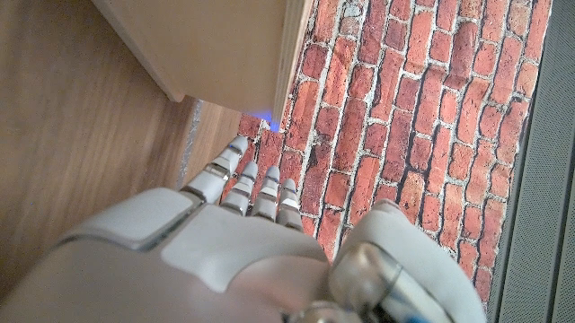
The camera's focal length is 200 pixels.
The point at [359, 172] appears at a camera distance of 56.5 centimetres.
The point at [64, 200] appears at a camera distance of 11.7 centimetres.
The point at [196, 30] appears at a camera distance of 11.8 centimetres.
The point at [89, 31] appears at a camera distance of 10.8 centimetres.
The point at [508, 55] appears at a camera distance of 59.1 centimetres.
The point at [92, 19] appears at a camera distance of 10.9 centimetres.
